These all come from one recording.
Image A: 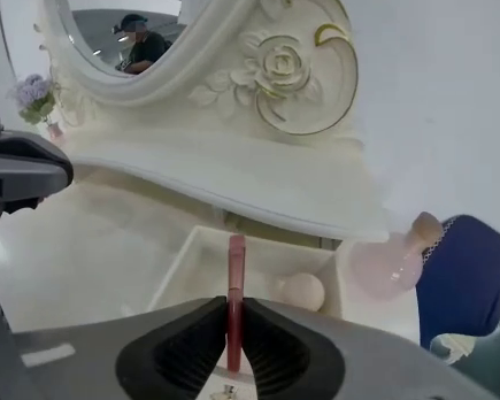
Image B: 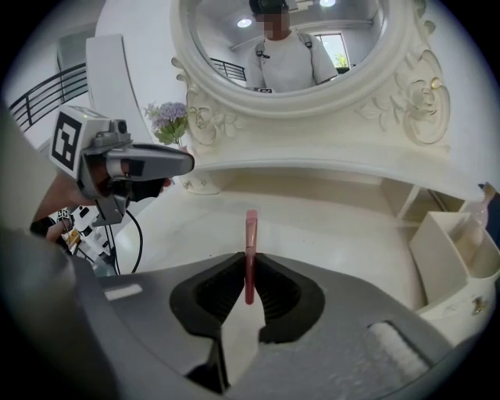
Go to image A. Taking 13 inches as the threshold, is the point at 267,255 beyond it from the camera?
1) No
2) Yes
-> 1
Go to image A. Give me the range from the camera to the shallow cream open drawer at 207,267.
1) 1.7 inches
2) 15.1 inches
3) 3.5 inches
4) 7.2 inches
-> 4
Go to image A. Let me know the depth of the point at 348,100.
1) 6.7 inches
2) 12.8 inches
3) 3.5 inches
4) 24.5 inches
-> 1
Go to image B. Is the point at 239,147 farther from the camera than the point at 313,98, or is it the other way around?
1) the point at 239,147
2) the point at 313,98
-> 1
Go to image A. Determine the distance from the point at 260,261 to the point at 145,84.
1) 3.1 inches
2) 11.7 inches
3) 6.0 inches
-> 2
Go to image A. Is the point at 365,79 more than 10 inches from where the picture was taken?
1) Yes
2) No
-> 2
